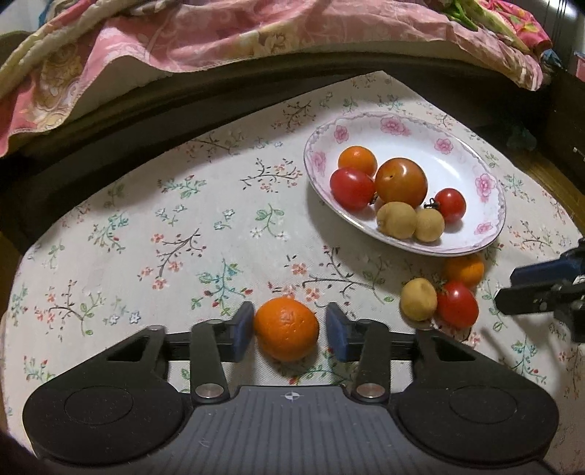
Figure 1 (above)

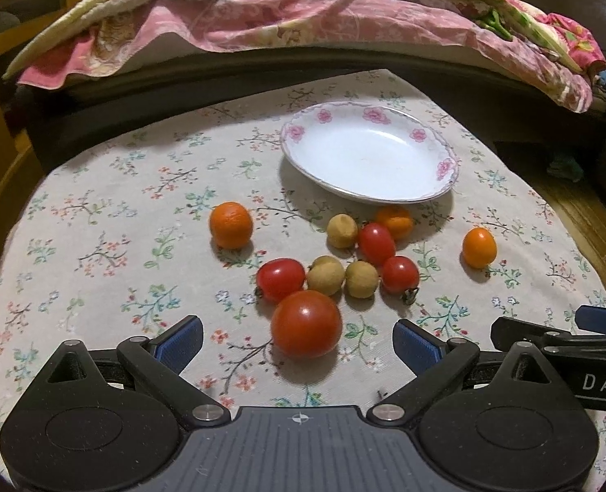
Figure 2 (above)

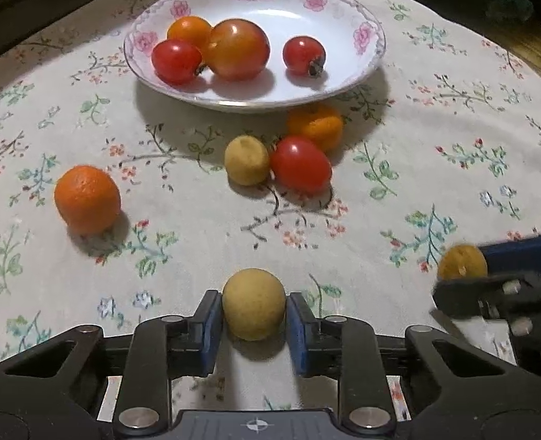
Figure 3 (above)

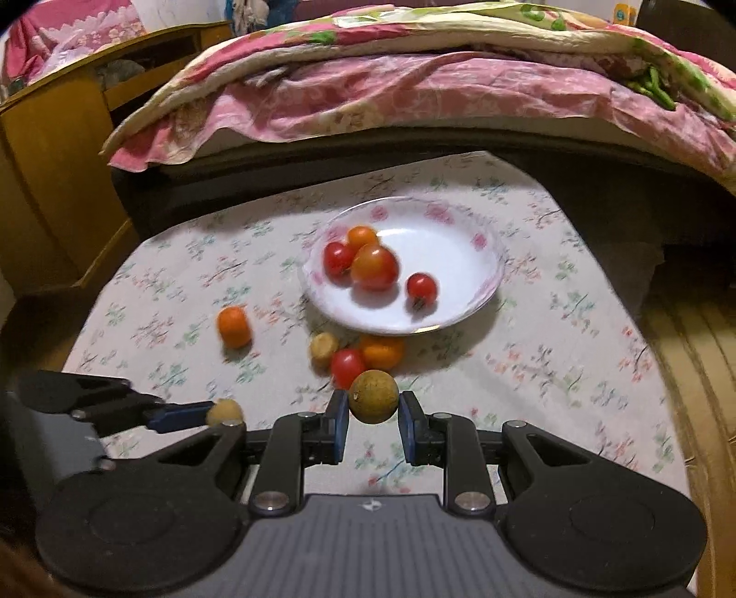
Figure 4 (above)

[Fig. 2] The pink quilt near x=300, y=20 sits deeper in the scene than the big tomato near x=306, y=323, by 15.3 cm.
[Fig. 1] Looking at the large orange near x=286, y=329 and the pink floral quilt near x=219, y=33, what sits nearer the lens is the large orange.
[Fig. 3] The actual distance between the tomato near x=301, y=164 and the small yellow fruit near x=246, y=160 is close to 2.9 cm.
